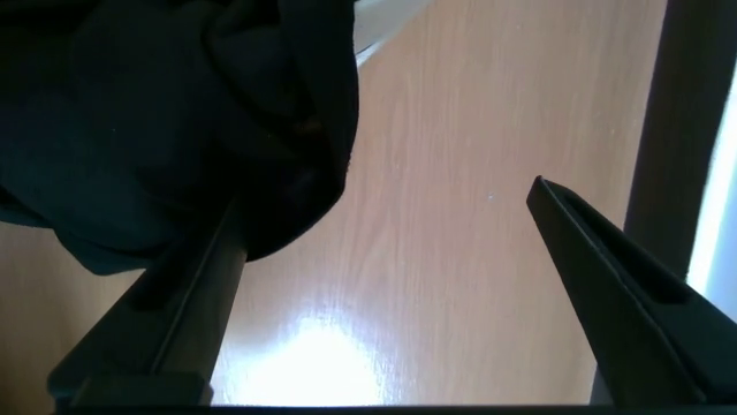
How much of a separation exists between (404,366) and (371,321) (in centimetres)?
7.7

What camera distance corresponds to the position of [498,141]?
0.432 metres

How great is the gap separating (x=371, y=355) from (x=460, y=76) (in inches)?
14.12

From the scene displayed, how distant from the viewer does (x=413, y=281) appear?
46.1cm

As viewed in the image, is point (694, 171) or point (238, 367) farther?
point (238, 367)

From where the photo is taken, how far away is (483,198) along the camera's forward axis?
1.457ft

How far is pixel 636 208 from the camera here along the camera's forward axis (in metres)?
0.435

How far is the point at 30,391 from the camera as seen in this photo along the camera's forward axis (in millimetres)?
482

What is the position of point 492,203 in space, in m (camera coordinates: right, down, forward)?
(0.152, -0.006, 0.445)

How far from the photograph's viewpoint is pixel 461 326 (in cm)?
47.3

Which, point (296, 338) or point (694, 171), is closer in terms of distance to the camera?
point (694, 171)

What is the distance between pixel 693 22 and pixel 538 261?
0.969ft

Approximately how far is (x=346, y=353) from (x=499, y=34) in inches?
16.72

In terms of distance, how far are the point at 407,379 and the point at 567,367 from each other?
0.212 meters

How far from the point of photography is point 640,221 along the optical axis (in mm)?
427

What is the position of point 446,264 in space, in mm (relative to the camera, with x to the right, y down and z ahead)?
(99, 69, 458)

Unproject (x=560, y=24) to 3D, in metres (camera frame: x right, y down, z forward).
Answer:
(0.218, -0.206, 0.410)

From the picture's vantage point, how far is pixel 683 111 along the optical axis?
1.239ft

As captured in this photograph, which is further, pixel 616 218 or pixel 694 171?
pixel 616 218

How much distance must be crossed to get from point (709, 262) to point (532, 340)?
0.209 meters

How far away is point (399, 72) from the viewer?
41.7 cm
